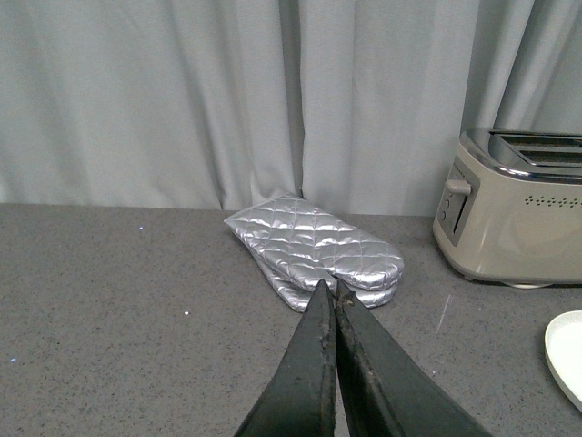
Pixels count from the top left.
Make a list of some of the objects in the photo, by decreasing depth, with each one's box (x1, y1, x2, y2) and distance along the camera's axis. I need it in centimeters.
- white curtain: [0, 0, 582, 216]; 58.3 cm
- silver quilted oven mitt: [225, 194, 404, 312]; 54.7 cm
- beige toaster: [433, 129, 582, 288]; 45.6 cm
- white plate: [545, 310, 582, 411]; 43.8 cm

